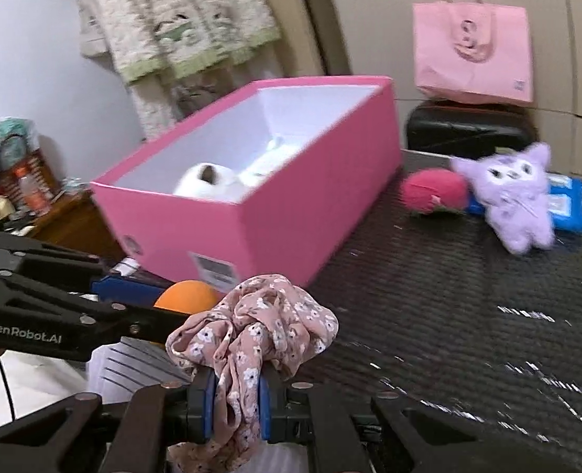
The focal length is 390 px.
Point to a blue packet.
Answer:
[571,205]

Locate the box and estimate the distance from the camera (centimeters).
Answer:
(293, 212), 28.9 centimeters

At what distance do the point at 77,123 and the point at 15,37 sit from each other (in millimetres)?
479

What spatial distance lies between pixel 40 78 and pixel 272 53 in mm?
907

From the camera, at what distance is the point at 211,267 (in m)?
0.30

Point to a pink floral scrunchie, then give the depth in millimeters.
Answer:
[256,322], 134 millimeters

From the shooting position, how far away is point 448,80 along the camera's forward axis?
35.00 inches

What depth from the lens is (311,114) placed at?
19.78 inches

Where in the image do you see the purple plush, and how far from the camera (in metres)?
[513, 197], 0.292 metres

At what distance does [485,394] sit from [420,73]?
0.91m

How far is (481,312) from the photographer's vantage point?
26.1 cm

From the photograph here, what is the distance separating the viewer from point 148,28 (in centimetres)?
93.4

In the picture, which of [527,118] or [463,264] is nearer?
[463,264]

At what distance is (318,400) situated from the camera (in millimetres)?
90

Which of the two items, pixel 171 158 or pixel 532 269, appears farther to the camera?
pixel 171 158

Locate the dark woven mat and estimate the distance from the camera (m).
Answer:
[476, 317], 0.258 m

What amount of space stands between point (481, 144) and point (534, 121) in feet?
0.92

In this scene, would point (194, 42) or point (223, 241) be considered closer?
point (223, 241)

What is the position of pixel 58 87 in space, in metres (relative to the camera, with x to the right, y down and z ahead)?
(-0.905, -0.637, 1.297)

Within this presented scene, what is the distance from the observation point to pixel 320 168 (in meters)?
0.31

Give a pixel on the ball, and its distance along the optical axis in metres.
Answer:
[435, 191], 0.348 metres

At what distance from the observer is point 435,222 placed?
0.36 meters

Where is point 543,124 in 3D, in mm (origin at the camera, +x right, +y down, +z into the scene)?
(747, -344, 937)
